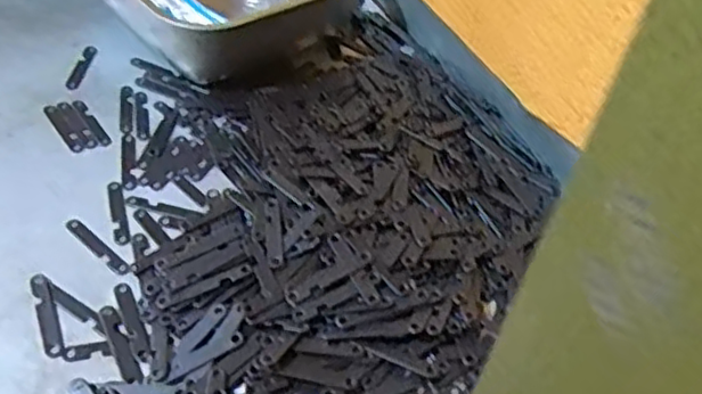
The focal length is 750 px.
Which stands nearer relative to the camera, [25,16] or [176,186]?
[176,186]

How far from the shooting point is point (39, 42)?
54.6 cm

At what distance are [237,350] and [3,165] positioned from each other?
0.20 meters

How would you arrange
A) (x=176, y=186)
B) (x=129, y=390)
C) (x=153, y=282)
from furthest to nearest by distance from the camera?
(x=176, y=186), (x=153, y=282), (x=129, y=390)

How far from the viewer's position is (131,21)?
56.5 centimetres

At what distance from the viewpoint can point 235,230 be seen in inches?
16.82

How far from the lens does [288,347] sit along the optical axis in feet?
1.24

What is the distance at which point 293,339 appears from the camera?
381 mm

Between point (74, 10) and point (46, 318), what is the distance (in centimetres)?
29.9

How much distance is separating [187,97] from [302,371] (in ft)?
0.79

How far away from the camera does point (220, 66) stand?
1.718ft

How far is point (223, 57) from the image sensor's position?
51.9 centimetres

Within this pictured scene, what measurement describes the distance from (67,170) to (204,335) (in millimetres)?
160

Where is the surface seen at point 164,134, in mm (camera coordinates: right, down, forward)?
(-123, -41, 495)

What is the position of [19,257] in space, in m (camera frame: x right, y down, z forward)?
(-0.180, 0.033, 0.410)

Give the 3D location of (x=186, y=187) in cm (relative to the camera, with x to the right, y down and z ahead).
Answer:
(-10.2, -0.6, 46.4)

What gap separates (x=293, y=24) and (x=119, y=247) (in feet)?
0.67

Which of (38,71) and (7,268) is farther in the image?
(38,71)

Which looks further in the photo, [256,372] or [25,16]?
[25,16]

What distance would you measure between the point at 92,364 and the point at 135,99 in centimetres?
21.5

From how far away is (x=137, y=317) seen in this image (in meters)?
0.39

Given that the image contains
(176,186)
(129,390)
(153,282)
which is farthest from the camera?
(176,186)

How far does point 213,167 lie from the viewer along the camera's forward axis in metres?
0.48
